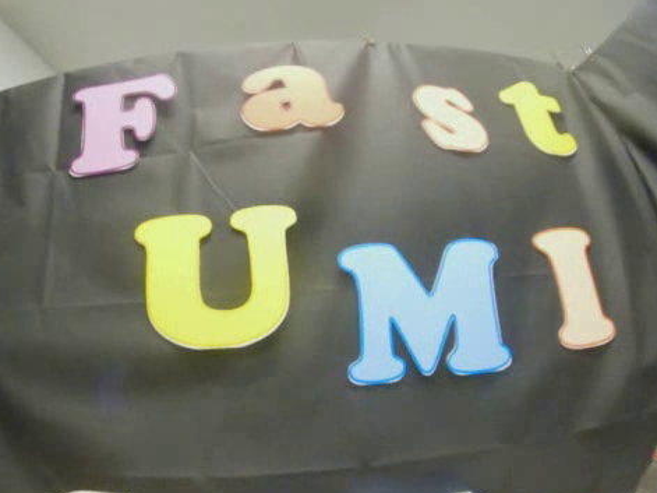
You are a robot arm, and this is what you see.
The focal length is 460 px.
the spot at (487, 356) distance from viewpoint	0.949 meters
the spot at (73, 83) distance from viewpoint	1.245 meters
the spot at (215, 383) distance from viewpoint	0.841 meters
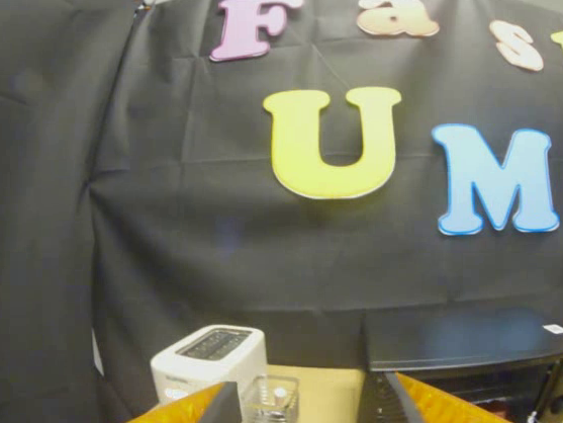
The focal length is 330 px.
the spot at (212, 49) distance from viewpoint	0.956 meters
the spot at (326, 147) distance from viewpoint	0.821 meters
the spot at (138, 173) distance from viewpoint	0.877 meters
